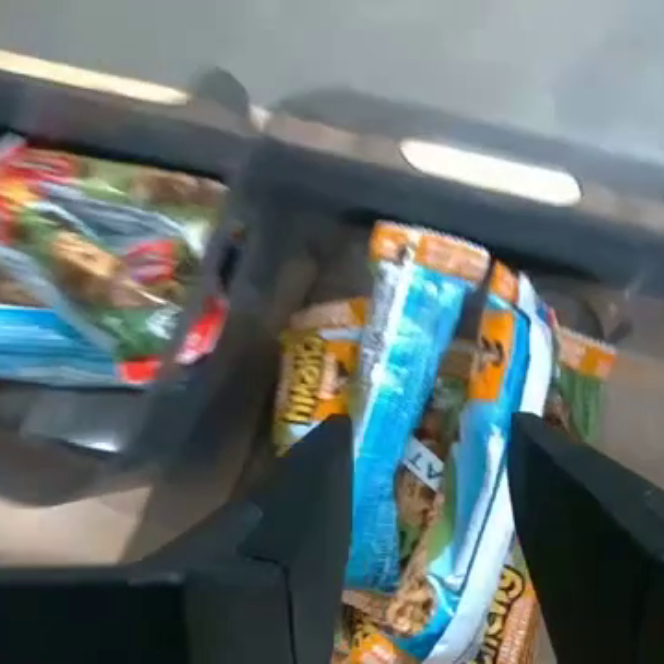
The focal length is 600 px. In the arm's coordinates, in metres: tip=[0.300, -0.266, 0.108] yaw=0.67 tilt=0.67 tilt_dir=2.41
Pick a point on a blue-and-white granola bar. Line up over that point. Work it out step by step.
Blue-and-white granola bar: pixel (423, 395)
Going straight down, the gripper lands at: (438, 471)
Offset right in the picture ≈ -0.005 m
Offset up in the picture ≈ 0.022 m
Picture right, in the arm's axes = (cos(yaw), sin(yaw)) = (cos(0.67), sin(0.67)) = (0.784, 0.621)
Picture up, in the arm's axes = (-sin(yaw), cos(yaw)) = (-0.621, 0.784)
Move = offset right × picture right + offset up × picture up = -0.005 × (0.784, 0.621) + 0.022 × (-0.621, 0.784) = (-0.018, 0.014) m
New position = tip + move = (0.300, -0.266) + (-0.018, 0.014) = (0.282, -0.252) m
Distance to move = √((-0.018)² + 0.014²) = 0.023 m
Lined up before the move (within 0.02 m)? 0.023 ≥ 0.02, so no
